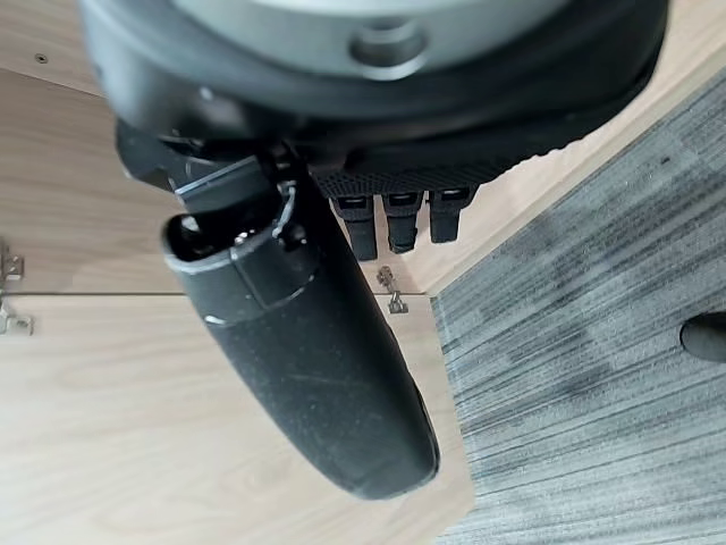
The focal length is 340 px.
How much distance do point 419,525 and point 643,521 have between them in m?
0.334

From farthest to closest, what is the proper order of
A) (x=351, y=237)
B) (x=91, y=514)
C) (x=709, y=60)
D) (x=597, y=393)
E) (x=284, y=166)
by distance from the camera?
1. (x=597, y=393)
2. (x=709, y=60)
3. (x=91, y=514)
4. (x=351, y=237)
5. (x=284, y=166)

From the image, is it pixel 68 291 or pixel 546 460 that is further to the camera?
pixel 546 460

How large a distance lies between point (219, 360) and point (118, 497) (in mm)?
153

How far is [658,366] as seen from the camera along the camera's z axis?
50.2 centimetres

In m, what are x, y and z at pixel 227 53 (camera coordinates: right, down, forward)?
(-0.016, -0.028, 0.042)

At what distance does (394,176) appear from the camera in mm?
73

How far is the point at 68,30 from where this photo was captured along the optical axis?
41.4 cm

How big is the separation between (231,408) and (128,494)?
4.65 inches

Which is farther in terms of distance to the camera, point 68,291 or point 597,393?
point 597,393

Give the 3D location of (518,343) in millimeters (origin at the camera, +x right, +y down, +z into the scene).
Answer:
(294, 111, 643)

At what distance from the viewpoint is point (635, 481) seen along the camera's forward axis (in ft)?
1.699

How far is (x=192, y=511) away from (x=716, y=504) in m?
0.664

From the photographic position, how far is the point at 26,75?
1.399ft

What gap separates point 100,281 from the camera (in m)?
0.366

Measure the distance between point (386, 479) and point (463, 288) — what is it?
67.8 centimetres

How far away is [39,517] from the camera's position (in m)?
0.282

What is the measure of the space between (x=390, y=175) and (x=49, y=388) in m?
0.394

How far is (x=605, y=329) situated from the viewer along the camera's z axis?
0.549m

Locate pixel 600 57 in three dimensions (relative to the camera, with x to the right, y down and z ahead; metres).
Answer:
(0.032, -0.031, 0.046)

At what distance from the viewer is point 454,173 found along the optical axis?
7.4cm

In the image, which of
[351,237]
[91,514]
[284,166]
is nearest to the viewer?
[284,166]
